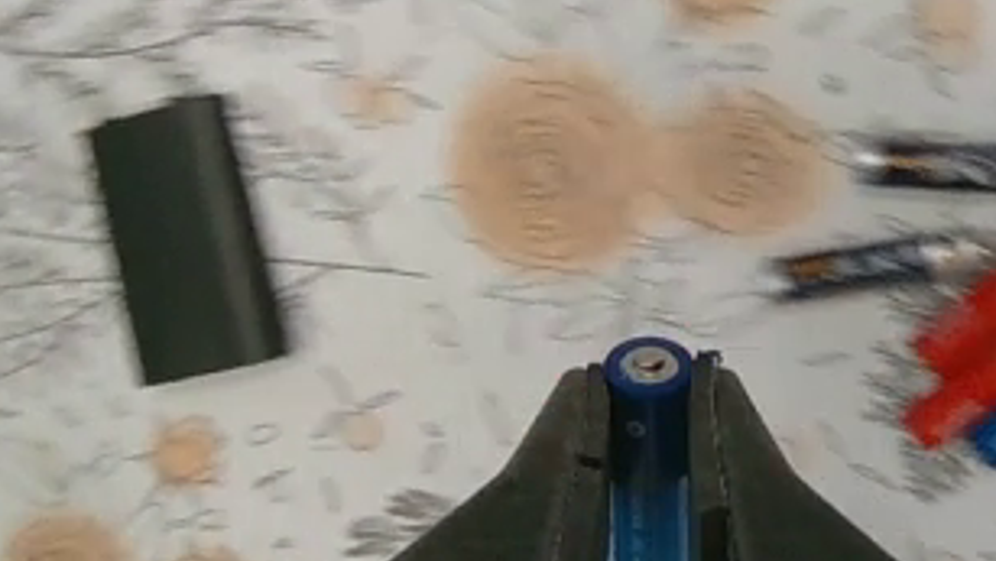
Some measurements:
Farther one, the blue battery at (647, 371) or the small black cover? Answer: The small black cover
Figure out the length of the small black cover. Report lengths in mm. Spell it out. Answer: Sixty-one millimetres
